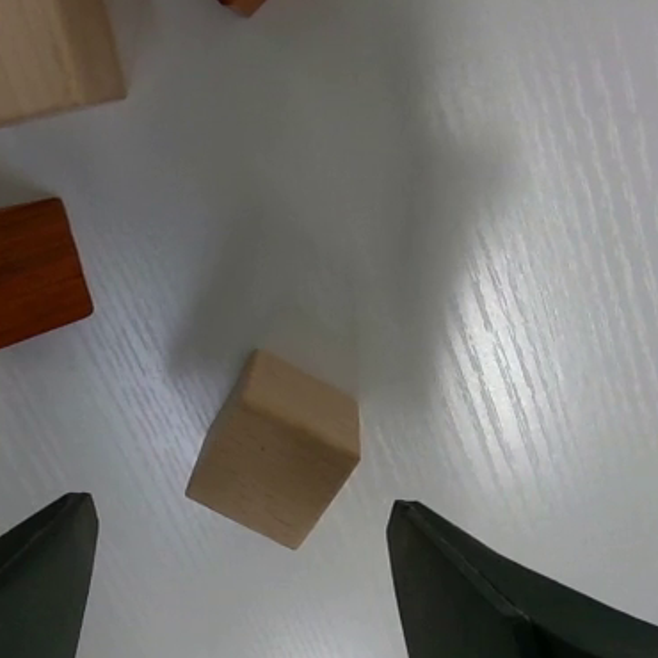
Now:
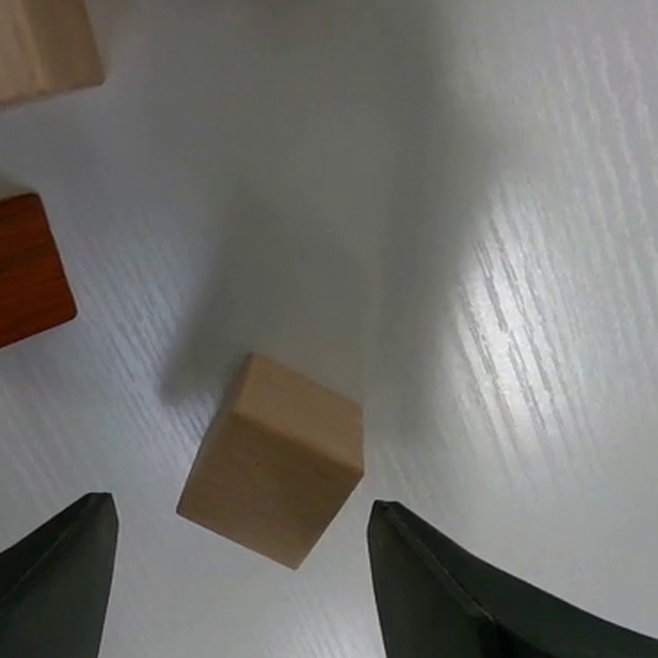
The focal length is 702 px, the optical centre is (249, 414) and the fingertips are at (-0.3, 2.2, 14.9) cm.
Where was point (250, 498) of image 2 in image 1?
[255, 480]
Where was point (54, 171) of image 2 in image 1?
[74, 178]
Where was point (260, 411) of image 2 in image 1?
[265, 401]
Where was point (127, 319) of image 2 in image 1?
[139, 316]
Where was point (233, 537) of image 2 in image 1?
[237, 519]
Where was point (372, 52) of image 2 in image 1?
[370, 75]
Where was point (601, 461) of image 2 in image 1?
[580, 455]
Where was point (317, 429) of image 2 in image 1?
[317, 418]
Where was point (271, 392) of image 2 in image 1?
[275, 385]
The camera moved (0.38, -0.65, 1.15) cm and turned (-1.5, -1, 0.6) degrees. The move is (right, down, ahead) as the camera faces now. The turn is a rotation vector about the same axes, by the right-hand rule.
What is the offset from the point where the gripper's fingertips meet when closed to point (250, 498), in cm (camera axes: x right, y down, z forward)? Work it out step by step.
Same point in image 1: (255, 480)
Lens distortion: small
Corrected for the turn = (255, 480) rotated by (1.5, 1, -0.6) degrees = (268, 461)
Parallax in y = 461 - 498 = -37 px
Pixels from centre = 461 - 414 = 47 px
Depth = (focal length * move down - pixels from centre * move ahead) / parallax = (702 * (-0.65) - 47 * 1.15) / (-37) = (-456.3 - 54.05) / (-37) = -510.35 / (-37) = 13.8 cm
Right of the camera = (x - centre x) * depth / focal length = (250 - 249) * 13.8 / 702 = 0.0 cm
Down from the camera = (y - centre y) * depth / focal length = (498 - 414) * 13.8 / 702 = 1.7 cm
From the fingertips = (right, down, depth) - fingertips = (0.0, 1.7, 13.8) - (-0.3, 2.2, 14.9) = (0.3, -0.5, -1.1) cm
Would the fingertips close on that exact spot? maybe
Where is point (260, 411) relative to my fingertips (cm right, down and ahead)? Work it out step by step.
Same point in image 1: (265, 401)
Lens distortion: small
Corrected for the turn = (265, 401) rotated by (1.5, 1, -0.6) degrees = (277, 382)
Parallax in y = 382 - 411 = -29 px
Pixels from centre = 382 - 414 = -32 px
Depth = (focal length * move down - pixels from centre * move ahead) / parallax = (702 * (-0.65) - (-32) * 1.15) / (-29) = (-456.3 - (-36.8)) / (-29) = -419.5 / (-29) = 14.5 cm
Right of the camera = (x - centre x) * depth / focal length = (260 - 249) * 14.5 / 702 = 0.2 cm
Down from the camera = (y - centre y) * depth / focal length = (411 - 414) * 14.5 / 702 = -0.1 cm
From the fingertips = (right, down, depth) - fingertips = (0.2, -0.1, 14.5) - (-0.3, 2.2, 14.9) = (0.5, -2.3, -0.4) cm
Would the fingertips close on that exact spot? no
